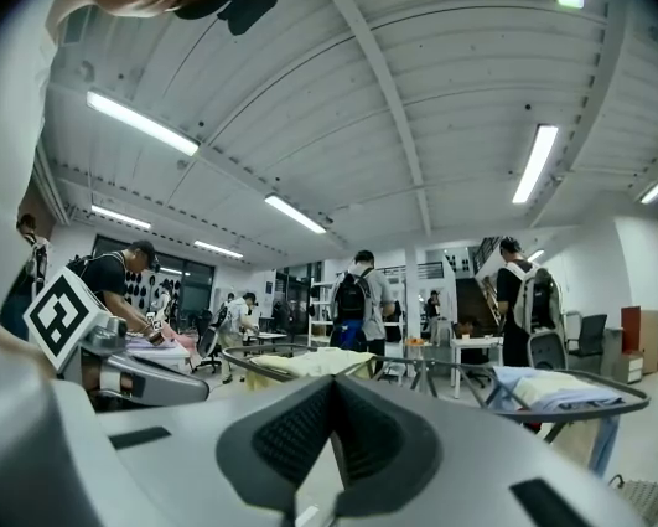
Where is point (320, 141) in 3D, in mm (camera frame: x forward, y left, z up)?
(1915, 106, 1350)

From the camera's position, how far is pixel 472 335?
238.5cm

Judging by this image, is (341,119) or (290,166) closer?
(341,119)

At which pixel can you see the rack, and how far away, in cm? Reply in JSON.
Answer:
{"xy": [425, 362], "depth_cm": 62.1}

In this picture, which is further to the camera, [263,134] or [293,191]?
[293,191]

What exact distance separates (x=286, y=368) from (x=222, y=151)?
2.525 m

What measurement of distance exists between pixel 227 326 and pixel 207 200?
7.144ft

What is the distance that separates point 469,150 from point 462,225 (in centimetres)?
191.6

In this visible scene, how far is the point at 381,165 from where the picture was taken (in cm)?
218.1

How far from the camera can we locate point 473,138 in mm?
1520

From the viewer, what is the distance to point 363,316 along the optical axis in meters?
1.375

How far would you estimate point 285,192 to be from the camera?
279.7 cm

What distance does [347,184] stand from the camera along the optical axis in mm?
2570

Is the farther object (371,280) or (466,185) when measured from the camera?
(466,185)

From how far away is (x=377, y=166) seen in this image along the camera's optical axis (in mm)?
2203

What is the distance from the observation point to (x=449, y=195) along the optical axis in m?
2.511

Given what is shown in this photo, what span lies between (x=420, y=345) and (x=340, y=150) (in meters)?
3.064

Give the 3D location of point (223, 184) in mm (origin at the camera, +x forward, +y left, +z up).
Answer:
(2531, 1563, 1203)
